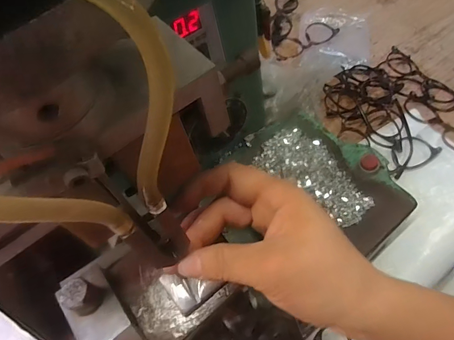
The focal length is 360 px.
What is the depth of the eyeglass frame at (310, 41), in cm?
73.6
